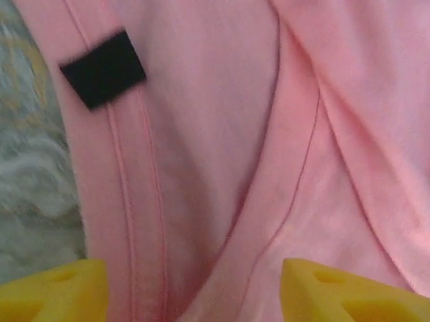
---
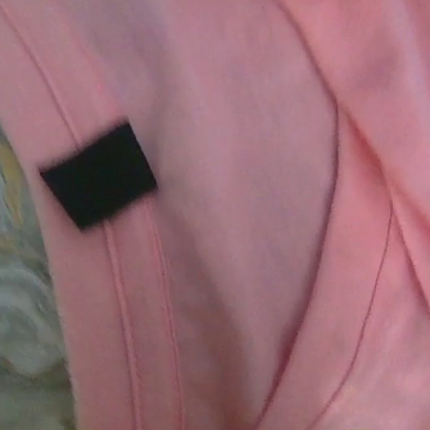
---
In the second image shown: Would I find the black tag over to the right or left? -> left
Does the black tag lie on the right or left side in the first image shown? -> left
